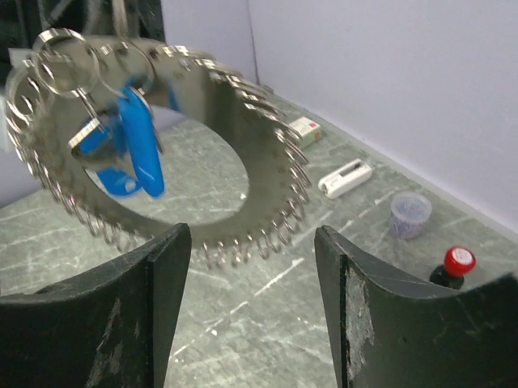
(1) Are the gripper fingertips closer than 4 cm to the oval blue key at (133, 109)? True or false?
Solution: False.
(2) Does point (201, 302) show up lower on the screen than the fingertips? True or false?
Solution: True.
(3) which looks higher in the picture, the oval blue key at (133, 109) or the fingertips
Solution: The oval blue key at (133, 109).
